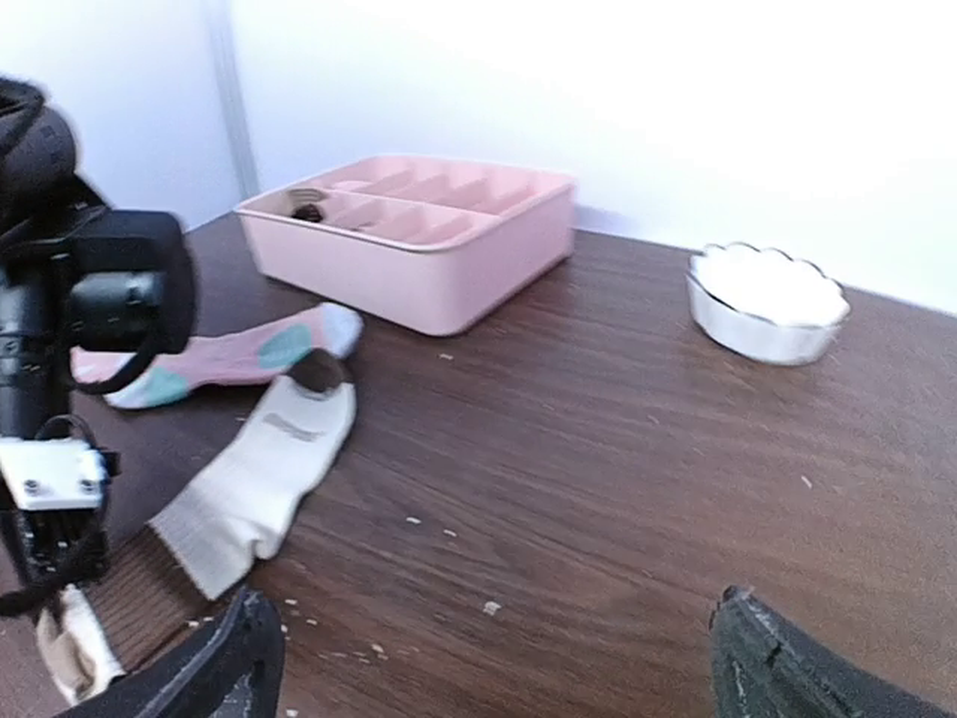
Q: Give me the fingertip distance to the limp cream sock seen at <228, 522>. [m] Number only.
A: 0.227
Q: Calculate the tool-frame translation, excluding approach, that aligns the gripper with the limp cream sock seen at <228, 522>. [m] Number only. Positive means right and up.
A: [-0.151, -0.104]
